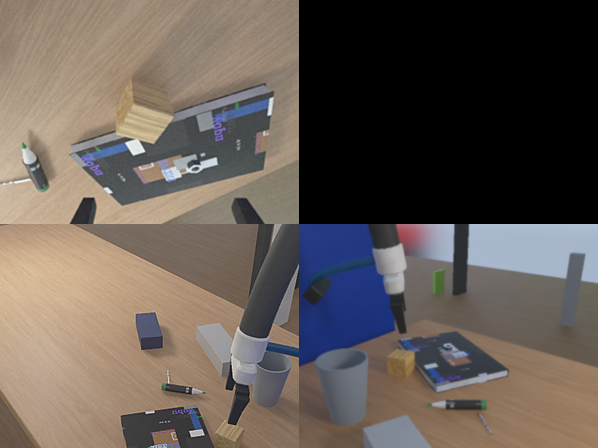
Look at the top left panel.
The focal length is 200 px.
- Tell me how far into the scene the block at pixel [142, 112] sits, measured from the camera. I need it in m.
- about 0.156 m
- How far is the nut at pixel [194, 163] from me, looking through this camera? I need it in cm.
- about 24.2 cm
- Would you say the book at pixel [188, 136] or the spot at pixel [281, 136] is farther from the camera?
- the spot at pixel [281, 136]
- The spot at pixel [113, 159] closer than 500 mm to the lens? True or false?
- true
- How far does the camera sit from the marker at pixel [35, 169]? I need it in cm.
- about 22.4 cm
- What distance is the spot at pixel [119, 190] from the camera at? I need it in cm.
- about 27.7 cm
